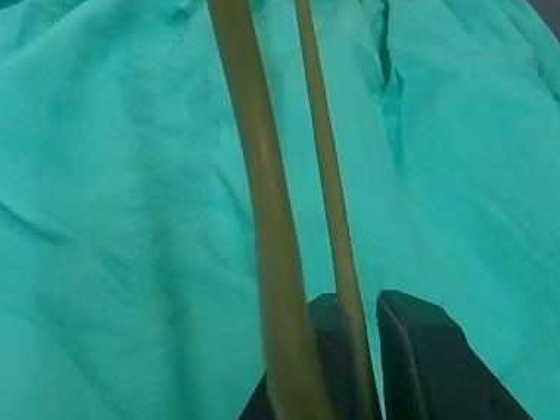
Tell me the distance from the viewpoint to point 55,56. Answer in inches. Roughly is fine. approximately 9 in
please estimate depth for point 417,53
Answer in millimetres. approximately 218 mm
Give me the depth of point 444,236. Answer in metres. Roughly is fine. approximately 0.18 m
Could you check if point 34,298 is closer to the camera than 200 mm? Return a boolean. true
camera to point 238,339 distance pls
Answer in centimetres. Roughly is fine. approximately 15 cm
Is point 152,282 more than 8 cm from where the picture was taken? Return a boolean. true
